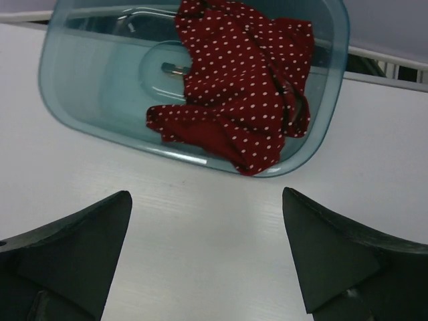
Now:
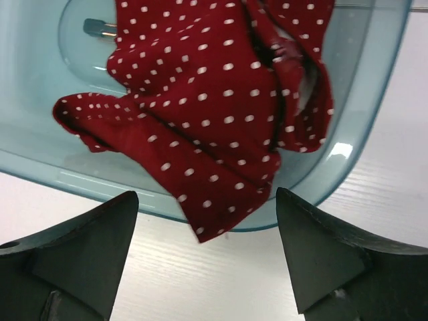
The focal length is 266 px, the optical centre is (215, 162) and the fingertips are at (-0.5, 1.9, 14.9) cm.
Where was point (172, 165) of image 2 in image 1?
[237, 137]
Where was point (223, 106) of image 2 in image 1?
[262, 110]
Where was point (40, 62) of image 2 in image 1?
[124, 86]
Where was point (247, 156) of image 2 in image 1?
[271, 134]
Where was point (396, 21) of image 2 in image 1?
[337, 82]
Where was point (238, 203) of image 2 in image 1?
[268, 155]
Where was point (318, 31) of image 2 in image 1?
[302, 81]
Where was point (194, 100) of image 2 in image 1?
[248, 107]
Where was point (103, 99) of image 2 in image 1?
[184, 108]
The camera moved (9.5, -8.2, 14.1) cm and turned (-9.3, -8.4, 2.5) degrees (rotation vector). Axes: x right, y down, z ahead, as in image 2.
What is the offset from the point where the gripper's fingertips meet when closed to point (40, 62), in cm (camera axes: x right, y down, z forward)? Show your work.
Match in image 1: (124, 86)
Lens distortion: small
Without the rotation = (124, 86) rotated by (9.3, 8.4, -2.5) degrees = (158, 44)
Shift in x = 158 − 40 = 118 px
Pixels from centre = 158 − 215 = -57 px
Depth = (focal length × move right − pixels from centre × move ahead) / shift = (266 × 9.5 − (-57) × 14.1) / 118 = (2527 − (-803.7)) / 118 = 3330.7 / 118 = 28.2 cm
Right of the camera ≈ -18.9 cm
Down from the camera ≈ -10.8 cm
Offset = (right, down, depth) − fingertips = (-18.9, -10.8, 28.2) − (-0.5, 1.9, 14.9) = (-18.4, -12.7, 13.3) cm
Between the fingers? no
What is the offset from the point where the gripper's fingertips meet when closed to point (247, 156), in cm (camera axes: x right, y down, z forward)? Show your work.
Match in image 1: (271, 134)
Lens distortion: small
Without the rotation = (271, 134) rotated by (9.3, 8.4, -2.5) degrees = (314, 83)
Shift in y = 83 − 156 = -73 px
Pixels from centre = 83 − 162 = -79 px
Depth = (focal length × move down − pixels from centre × move ahead) / shift = (266 × (-8.2) − (-79) × 14.1) / (-73) = (-2181.2 − (-1113.9)) / (-73) = -1067.3 / (-73) = 14.6 cm
Right of the camera = (x − centre x) × depth / focal length = (247 − 215) × 14.6 / 266 = 1.8 cm
Down from the camera = (y − centre y) × depth / focal length = (156 − 162) × 14.6 / 266 = -0.3 cm
Offset = (right, down, depth) − fingertips = (1.8, -0.3, 14.6) − (-0.5, 1.9, 14.9) = (2.3, -2.2, -0.3) cm
Between the fingers? no
